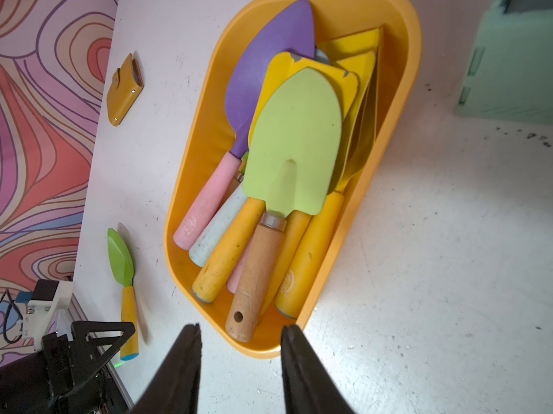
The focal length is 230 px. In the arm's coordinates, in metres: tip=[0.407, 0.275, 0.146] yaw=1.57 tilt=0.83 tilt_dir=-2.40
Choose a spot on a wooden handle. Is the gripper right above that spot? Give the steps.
Wooden handle: pixel (253, 280)
Spot straight below the gripper: (316, 297)
Offset right in the picture ≈ -0.042 m
Offset up in the picture ≈ 0.008 m
Picture right, in the arm's axes = (cos(yaw), sin(yaw)) = (cos(1.57), sin(1.57)) = (0.001, 1.000)
Picture up, in the arm's axes = (-sin(yaw), cos(yaw)) = (-1.000, 0.001)
Move = offset right × picture right + offset up × picture up = -0.042 × (0.001, 1.000) + 0.008 × (-1.000, 0.001) = (-0.008, -0.042) m
Goal = tip + move = (0.407, 0.275) + (-0.008, -0.042) = (0.399, 0.233) m
Length of the move = √((-0.008)² + (-0.042)²) = 0.043 m
Lined up (within 0.02 m)? 0.043 ≥ 0.02, so no
